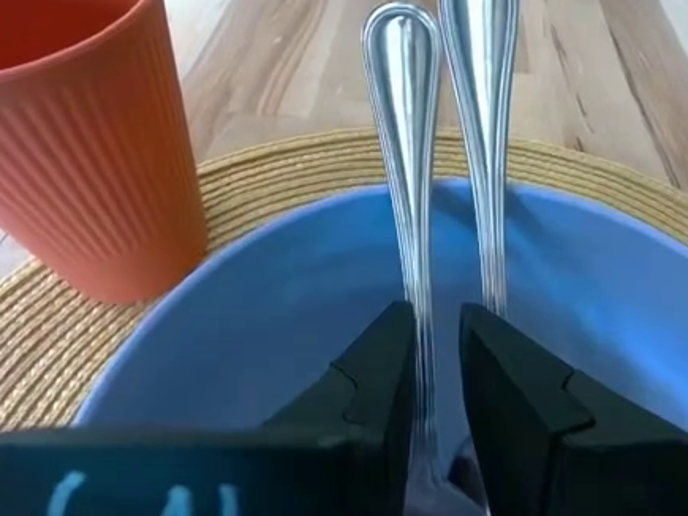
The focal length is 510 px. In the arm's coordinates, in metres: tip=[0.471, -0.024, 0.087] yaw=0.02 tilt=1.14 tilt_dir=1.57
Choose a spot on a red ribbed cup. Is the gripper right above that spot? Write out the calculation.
Red ribbed cup: pixel (49, 133)
Where the gripper would land: (422, 470)
Gap right in the picture ≈ -0.095 m
Gap up in the picture ≈ 0.041 m
Picture right, in the arm's axes = (cos(yaw), sin(yaw)) = (cos(0.02), sin(0.02)) = (1.000, 0.020)
Picture up, in the arm's axes = (-sin(yaw), cos(yaw)) = (-0.020, 1.000)
Move = gap right × picture right + gap up × picture up = -0.095 × (1.000, 0.020) + 0.041 × (-0.020, 1.000) = (-0.096, 0.039) m
New position = tip + move = (0.471, -0.024) + (-0.096, 0.039) = (0.375, 0.015) m
Distance to move = √((-0.096)² + 0.039²) = 0.104 m
Lined up (within 0.02 m)? 0.104 ≥ 0.02, so no
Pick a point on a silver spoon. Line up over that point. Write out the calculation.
Silver spoon: pixel (400, 38)
Where the gripper would land: (422, 470)
Gap right in the picture ≈ -0.011 m
Gap up in the picture ≈ 0.032 m
Picture right, in the arm's axes = (cos(yaw), sin(yaw)) = (cos(0.02), sin(0.02)) = (1.000, 0.020)
Picture up, in the arm's axes = (-sin(yaw), cos(yaw)) = (-0.020, 1.000)
Move = gap right × picture right + gap up × picture up = -0.011 × (1.000, 0.020) + 0.032 × (-0.020, 1.000) = (-0.012, 0.032) m
New position = tip + move = (0.471, -0.024) + (-0.012, 0.032) = (0.459, 0.008) m
Distance to move = √((-0.012)² + 0.032²) = 0.034 m
Lined up before the move (within 0.02 m)? 0.034 ≥ 0.02, so no
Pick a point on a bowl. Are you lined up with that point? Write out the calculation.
Bowl: pixel (633, 307)
Where the gripper would land: (422, 470)
Gap right in the picture ≈ 0.052 m
Gap up in the picture ≈ 0.019 m
Picture right, in the arm's axes = (cos(yaw), sin(yaw)) = (cos(0.02), sin(0.02)) = (1.000, 0.020)
Picture up, in the arm's axes = (-sin(yaw), cos(yaw)) = (-0.020, 1.000)
Move = gap right × picture right + gap up × picture up = 0.052 × (1.000, 0.020) + 0.019 × (-0.020, 1.000) = (0.052, 0.020) m
New position = tip + move = (0.471, -0.024) + (0.052, 0.020) = (0.523, -0.004) m
Distance to move = √(0.052² + 0.020²) = 0.056 m
Lined up (within 0.02 m)? 0.056 ≥ 0.02, so no
